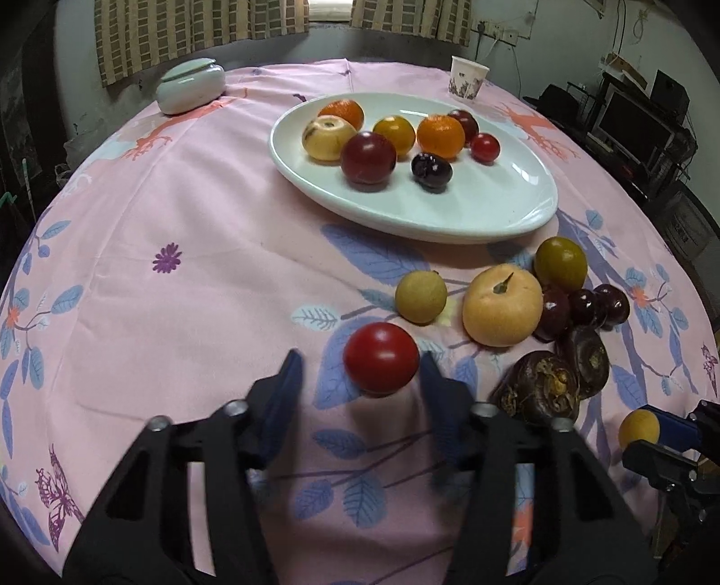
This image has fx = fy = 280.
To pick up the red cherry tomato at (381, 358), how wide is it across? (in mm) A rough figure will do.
29 millimetres
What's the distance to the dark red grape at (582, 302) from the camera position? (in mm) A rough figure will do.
127 millimetres
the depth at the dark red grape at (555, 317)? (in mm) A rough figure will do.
128 millimetres
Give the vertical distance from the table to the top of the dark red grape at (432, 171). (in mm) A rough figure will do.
27 millimetres
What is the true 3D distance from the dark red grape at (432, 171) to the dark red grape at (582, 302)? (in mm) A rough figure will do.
138 millimetres
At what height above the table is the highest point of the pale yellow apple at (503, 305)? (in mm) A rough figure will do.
28 millimetres
